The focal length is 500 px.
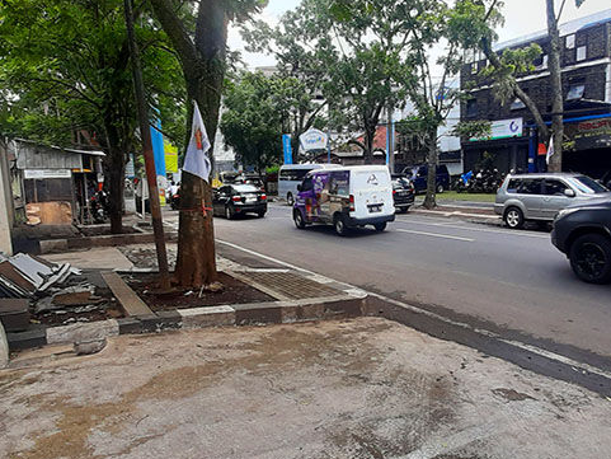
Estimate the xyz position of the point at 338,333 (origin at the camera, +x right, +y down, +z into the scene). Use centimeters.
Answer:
(37, 113, 535)

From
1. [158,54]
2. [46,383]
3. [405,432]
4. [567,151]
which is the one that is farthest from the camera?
[567,151]

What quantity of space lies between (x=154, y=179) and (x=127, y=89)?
6.89 metres

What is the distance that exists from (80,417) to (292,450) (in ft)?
4.96

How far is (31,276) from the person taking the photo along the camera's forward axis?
7.01 metres

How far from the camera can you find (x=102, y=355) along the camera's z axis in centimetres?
473

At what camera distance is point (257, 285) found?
7.35 m

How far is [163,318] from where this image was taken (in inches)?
216

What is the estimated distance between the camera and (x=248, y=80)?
33.3 m

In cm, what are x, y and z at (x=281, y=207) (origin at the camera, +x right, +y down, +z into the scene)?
(-126, -121, 2868)

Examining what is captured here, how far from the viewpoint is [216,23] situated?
21.3ft

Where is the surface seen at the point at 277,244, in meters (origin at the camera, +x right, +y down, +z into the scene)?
(-0.69, 0.41, 13.31)

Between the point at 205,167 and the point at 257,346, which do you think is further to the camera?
the point at 205,167

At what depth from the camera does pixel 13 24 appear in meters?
10.2

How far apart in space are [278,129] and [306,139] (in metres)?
5.29

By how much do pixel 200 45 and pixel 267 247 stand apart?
23.1 feet

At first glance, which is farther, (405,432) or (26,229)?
(26,229)

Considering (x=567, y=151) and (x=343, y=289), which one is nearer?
(x=343, y=289)

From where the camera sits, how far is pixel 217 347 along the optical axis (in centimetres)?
488

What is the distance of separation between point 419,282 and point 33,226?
1503 centimetres

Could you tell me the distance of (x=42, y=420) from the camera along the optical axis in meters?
3.46

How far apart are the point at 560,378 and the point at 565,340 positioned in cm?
114

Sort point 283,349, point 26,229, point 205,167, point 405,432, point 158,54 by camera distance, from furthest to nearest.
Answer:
point 26,229 > point 158,54 > point 205,167 > point 283,349 > point 405,432
